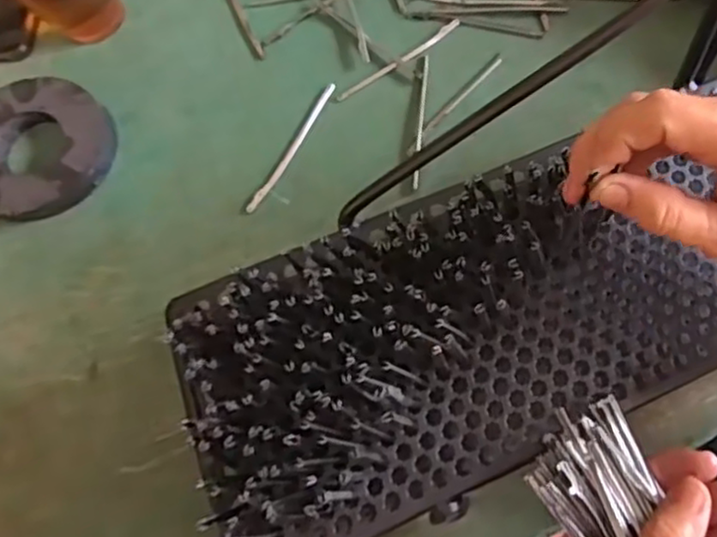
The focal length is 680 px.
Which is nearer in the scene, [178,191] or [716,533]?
[716,533]

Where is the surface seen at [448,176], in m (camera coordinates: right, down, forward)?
(0.062, -0.064, 0.459)

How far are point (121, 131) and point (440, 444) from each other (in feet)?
1.043

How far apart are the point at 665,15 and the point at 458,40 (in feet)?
0.493

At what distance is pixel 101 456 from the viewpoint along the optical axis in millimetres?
470

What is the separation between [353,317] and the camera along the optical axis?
32.8cm

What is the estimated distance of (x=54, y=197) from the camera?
0.497 metres

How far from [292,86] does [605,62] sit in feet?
0.739

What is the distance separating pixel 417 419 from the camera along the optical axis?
1.150 ft

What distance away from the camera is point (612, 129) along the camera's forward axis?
0.243 metres

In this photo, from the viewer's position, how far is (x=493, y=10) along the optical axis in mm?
475

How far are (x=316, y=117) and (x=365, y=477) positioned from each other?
25.1cm

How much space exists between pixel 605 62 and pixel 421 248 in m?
0.216

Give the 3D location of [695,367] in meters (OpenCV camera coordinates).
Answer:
(0.171, 0.051, 0.329)

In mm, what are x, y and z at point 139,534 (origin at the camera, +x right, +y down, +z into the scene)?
(-113, 142, 454)

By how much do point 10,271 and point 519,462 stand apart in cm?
34.8

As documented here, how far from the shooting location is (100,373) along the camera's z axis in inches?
19.06

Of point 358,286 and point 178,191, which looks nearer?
point 358,286

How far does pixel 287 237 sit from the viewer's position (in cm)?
47.5

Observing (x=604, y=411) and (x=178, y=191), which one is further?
(x=178, y=191)

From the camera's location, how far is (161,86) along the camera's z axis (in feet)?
1.709
